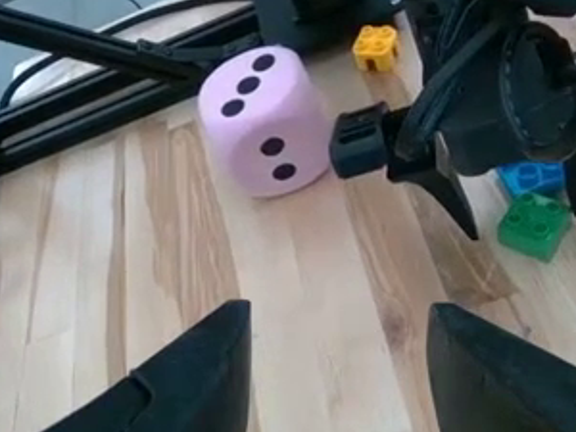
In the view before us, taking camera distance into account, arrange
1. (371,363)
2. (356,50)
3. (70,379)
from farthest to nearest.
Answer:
(356,50) > (70,379) > (371,363)

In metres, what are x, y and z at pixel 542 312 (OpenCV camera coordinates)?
(0.145, 0.055, 0.356)

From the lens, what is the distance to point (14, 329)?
1.595 feet

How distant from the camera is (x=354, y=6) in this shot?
533 millimetres

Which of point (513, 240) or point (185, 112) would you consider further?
point (185, 112)

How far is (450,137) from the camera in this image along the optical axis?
281 millimetres

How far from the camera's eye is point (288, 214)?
46.0 cm

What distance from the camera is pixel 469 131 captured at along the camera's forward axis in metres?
0.276

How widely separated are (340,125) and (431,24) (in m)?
0.082

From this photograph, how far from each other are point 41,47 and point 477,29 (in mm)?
370

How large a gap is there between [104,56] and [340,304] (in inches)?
11.64

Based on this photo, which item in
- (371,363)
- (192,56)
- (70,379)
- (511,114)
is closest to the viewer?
(511,114)

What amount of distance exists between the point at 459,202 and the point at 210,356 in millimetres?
307

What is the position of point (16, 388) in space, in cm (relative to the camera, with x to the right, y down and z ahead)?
(-19.8, 12.6, 45.1)

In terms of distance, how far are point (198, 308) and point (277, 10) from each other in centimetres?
28.7

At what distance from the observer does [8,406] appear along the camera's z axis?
1.461 feet

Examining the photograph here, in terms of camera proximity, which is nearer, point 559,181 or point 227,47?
point 559,181

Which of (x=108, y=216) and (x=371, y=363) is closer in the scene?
(x=371, y=363)

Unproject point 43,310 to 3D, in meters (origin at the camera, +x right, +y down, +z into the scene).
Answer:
(-0.192, 0.074, 0.487)

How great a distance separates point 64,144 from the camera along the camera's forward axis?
595 mm

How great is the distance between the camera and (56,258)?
516mm

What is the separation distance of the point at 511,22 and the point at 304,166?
203mm

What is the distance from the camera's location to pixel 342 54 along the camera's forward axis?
539 millimetres
